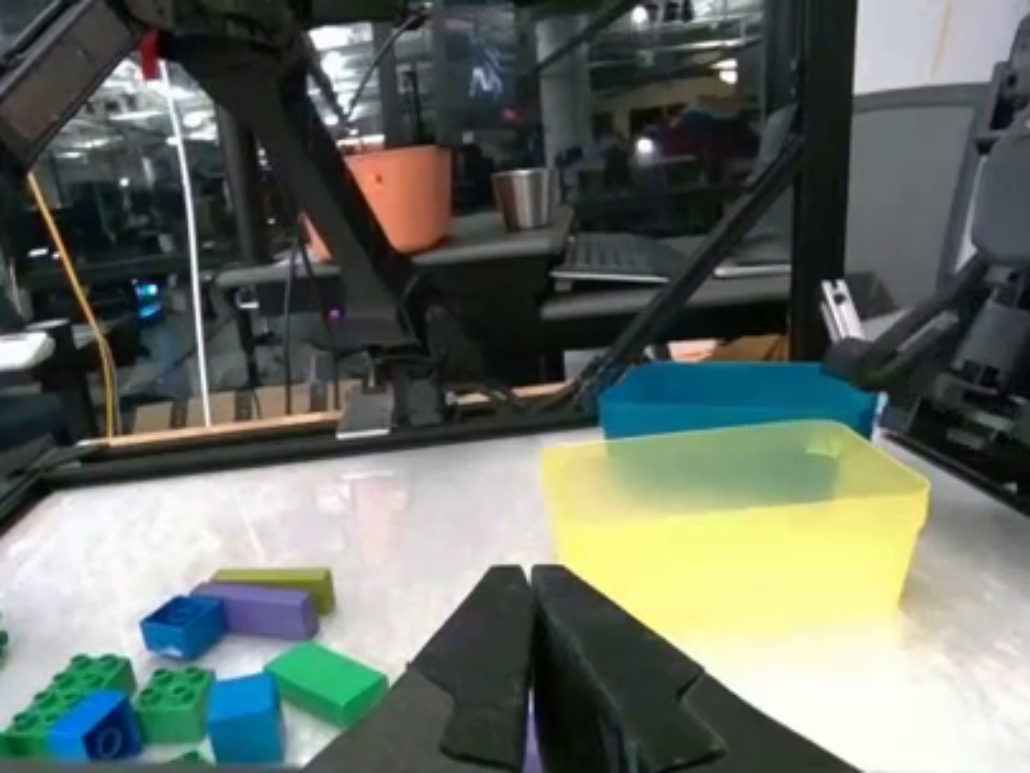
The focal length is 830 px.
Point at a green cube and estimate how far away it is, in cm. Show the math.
Pixel: (329, 685)
Opposite edges: (310, 713), (337, 655)
Span in pixels = √((337 - 310)² + (713 - 655)²) = 64 px
Actual span ≈ 3.1 cm
Distance = focal length · actual span / span in pixels = 830 · 3.1 / 64 = 40.2 cm
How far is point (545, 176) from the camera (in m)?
1.119
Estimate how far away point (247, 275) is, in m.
1.206
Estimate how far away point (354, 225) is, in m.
0.657
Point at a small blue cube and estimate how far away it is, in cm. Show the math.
Pixel: (245, 700)
Opposite edges: (207, 718), (281, 718)
Span in pixels = 281 - 207 = 74 px
Actual span ≈ 3.2 cm
Distance = focal length · actual span / span in pixels = 830 · 3.2 / 74 = 35.9 cm
